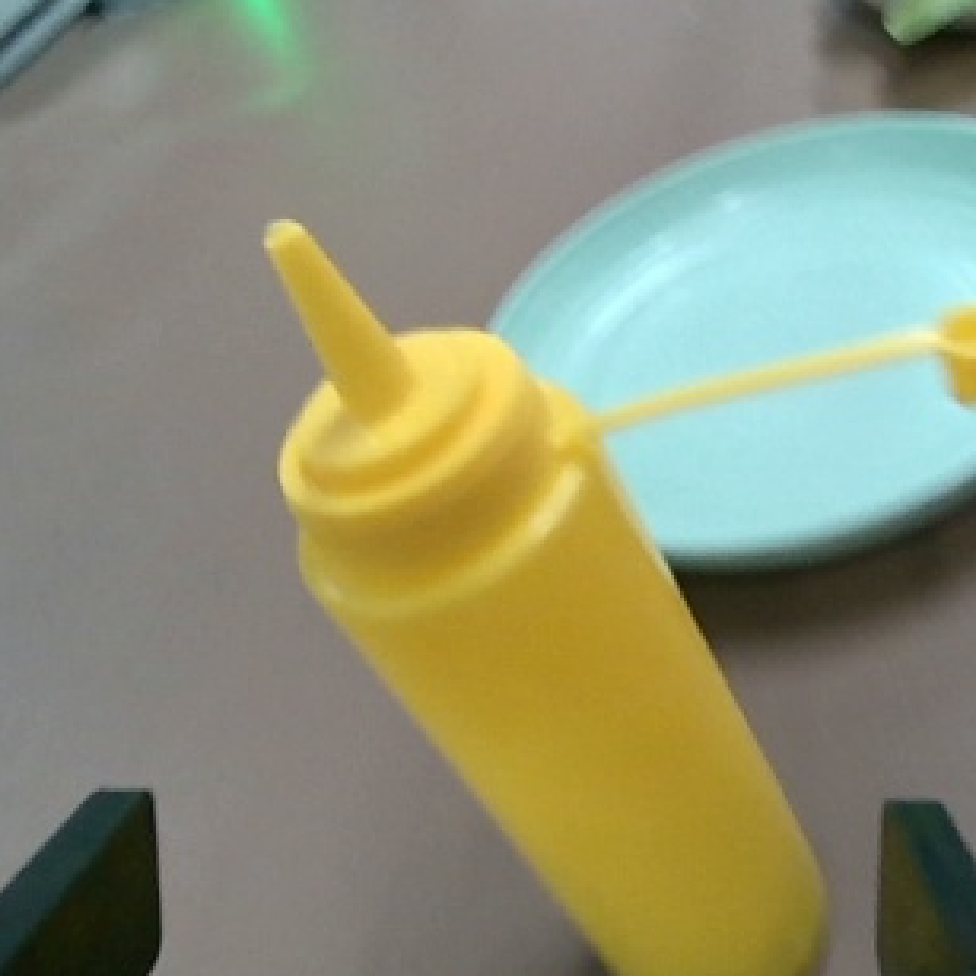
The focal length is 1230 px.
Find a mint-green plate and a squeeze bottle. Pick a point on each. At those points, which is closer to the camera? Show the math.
Mint-green plate: pixel (805, 236), depth ≈ 42.9 cm
Squeeze bottle: pixel (481, 554), depth ≈ 16.2 cm
Depths: 16.2 < 42.9
Closer to the camera: squeeze bottle
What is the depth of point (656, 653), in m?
0.185
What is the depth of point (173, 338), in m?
0.554
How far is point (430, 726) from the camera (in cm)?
18.9
